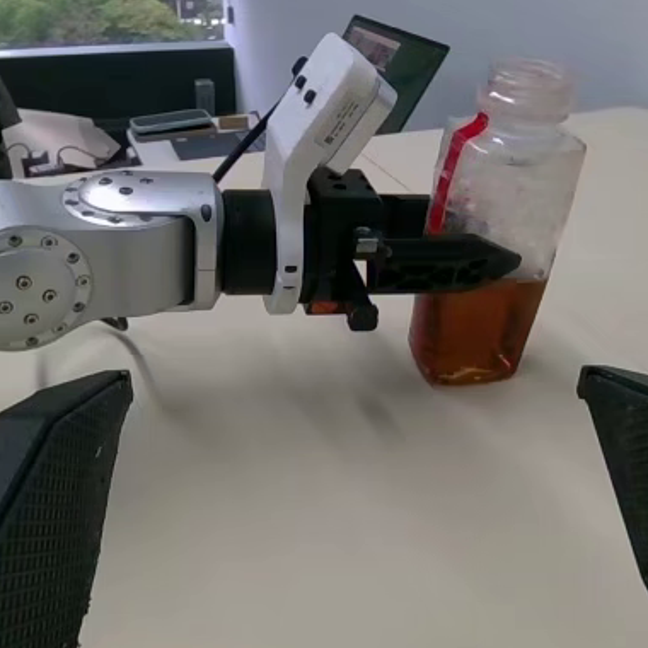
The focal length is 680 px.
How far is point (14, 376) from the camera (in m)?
0.366
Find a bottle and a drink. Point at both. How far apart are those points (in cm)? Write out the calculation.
Bottle: pixel (509, 169), depth ~ 28.8 cm
Drink: pixel (466, 336), depth ~ 33.6 cm
Offset across the image ~ 7.3 cm
Depth offset = 33.6 - 28.8 = 4.8 cm
Straight-line distance = sqrt(offset across the image**2 + depth offset**2) = sqrt(7.3**2 + 4.8**2) = 8.7 cm
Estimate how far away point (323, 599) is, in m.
0.248
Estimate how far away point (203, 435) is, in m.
0.322
